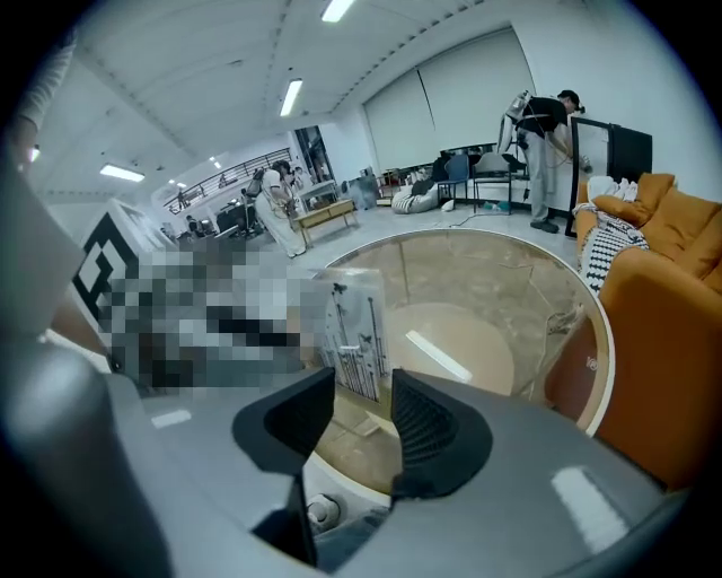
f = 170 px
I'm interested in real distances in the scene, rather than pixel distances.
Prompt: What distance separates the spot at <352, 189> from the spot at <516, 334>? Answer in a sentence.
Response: The straight-line distance between the spot at <352, 189> and the spot at <516, 334> is 4.35m.

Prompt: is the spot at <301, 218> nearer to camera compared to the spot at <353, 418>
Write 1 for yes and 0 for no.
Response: 0

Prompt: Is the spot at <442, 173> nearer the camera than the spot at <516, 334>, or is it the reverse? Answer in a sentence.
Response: Between the spot at <442, 173> and the spot at <516, 334>, the lens is nearest to the spot at <516, 334>.

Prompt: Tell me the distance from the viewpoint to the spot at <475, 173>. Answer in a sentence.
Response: The range from the camera to the spot at <475, 173> is 1.75m.

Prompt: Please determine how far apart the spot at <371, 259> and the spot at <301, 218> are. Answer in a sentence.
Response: The spot at <371, 259> and the spot at <301, 218> sit about 1.96m from each other.

